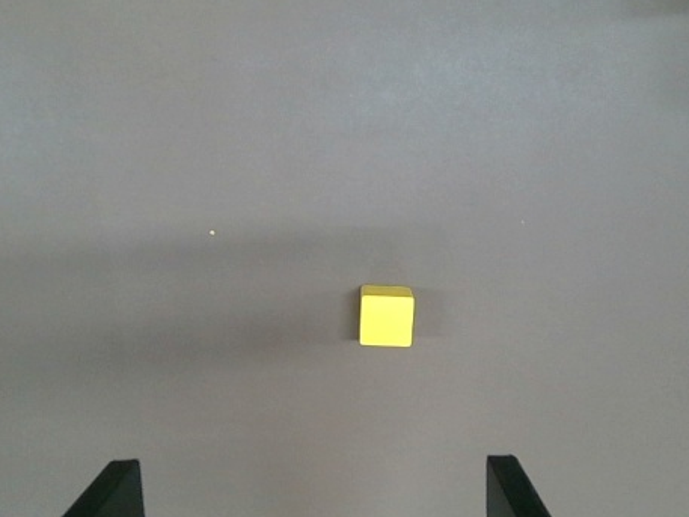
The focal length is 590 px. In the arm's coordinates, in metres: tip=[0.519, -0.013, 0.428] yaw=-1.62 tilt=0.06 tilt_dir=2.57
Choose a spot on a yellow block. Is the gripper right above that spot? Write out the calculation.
Yellow block: pixel (385, 305)
Where the gripper would land: (351, 244)
Offset right in the image: about 0.032 m
Offset up in the image: about -0.052 m
Image right, in the arm's axes = (cos(yaw), sin(yaw)) = (cos(-1.62), sin(-1.62)) = (-0.049, -0.999)
Image up, in the arm's axes = (-sin(yaw), cos(yaw)) = (0.999, -0.049)
Move = offset right * image right + offset up * image up = 0.032 * (-0.049, -0.999) + (-0.052) * (0.999, -0.049) = (-0.054, -0.029) m
Goal = tip + move = (0.519, -0.013) + (-0.054, -0.029) = (0.465, -0.042) m
Distance to move = sqrt((-0.054)^2 + (-0.029)^2) = 0.061 m
Lined up (within 0.02 m)? 0.061 >= 0.02, so no
